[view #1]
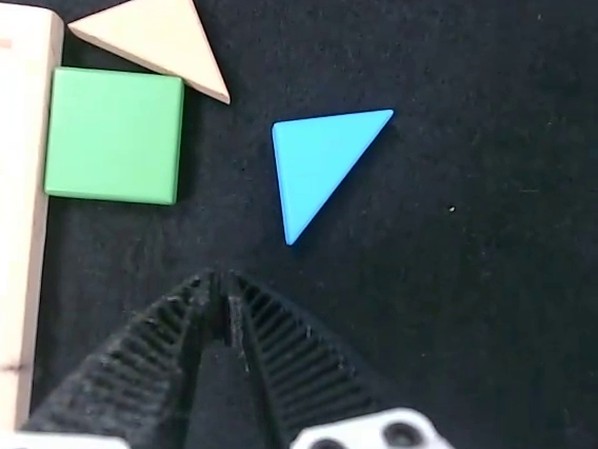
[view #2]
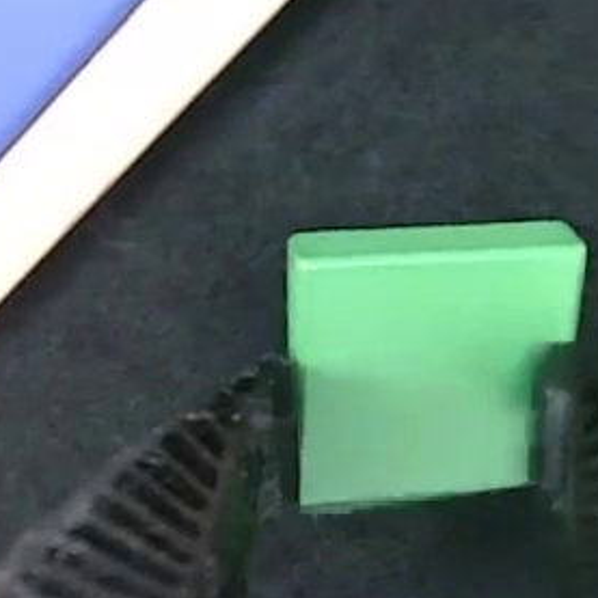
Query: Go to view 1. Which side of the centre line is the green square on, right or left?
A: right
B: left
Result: B
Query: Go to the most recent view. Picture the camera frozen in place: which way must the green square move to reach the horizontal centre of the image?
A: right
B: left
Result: B
